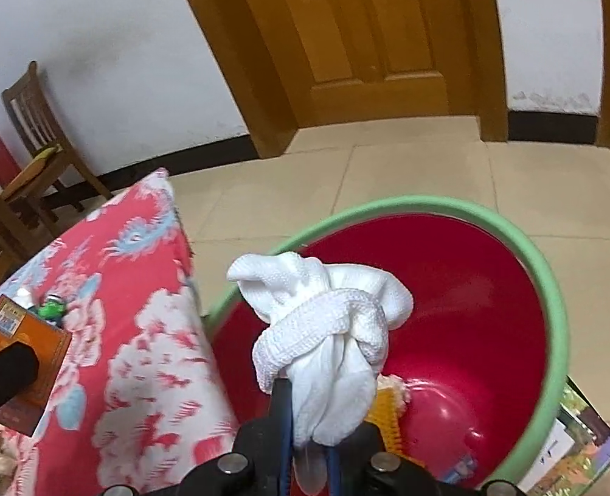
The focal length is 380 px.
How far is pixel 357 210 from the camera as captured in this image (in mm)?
302

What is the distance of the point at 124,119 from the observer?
1587 millimetres

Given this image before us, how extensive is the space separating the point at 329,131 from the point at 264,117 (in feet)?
0.963

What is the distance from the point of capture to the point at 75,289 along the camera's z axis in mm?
322

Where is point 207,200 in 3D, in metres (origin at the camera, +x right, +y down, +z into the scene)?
(-0.399, -0.200, 1.496)

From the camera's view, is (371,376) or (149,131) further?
(149,131)

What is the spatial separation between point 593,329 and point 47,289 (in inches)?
38.55

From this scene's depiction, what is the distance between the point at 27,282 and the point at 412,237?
45.6 centimetres

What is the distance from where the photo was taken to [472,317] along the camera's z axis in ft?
1.016

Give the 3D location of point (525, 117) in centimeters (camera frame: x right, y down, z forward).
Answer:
(75.2, -47.3, 107.8)

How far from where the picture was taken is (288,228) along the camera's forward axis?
1192 mm

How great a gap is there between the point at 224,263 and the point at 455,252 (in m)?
0.972

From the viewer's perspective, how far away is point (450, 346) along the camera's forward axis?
0.369 metres

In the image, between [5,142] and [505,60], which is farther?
[5,142]

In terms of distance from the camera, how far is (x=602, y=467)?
265 mm

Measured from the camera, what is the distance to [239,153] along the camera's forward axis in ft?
5.237

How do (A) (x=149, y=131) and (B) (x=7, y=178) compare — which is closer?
(A) (x=149, y=131)

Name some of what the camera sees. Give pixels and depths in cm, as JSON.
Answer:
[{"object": "knotted white cloth", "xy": [329, 330], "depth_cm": 11.1}, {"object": "book", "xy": [578, 452], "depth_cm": 28.9}]
